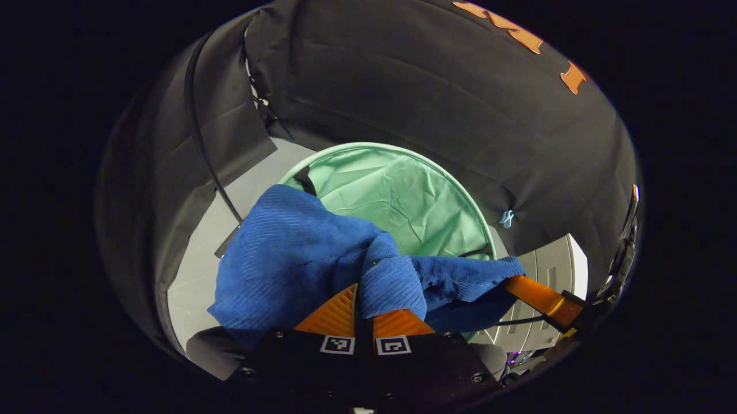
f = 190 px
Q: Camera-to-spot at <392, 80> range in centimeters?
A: 46.8
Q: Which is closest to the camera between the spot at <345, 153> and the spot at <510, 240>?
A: spot at <345, 153>
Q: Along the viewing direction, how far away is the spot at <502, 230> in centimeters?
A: 97.0
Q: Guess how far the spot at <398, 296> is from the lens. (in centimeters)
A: 10.9
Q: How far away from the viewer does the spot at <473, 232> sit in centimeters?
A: 30.0
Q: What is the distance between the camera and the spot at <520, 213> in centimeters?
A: 85.8
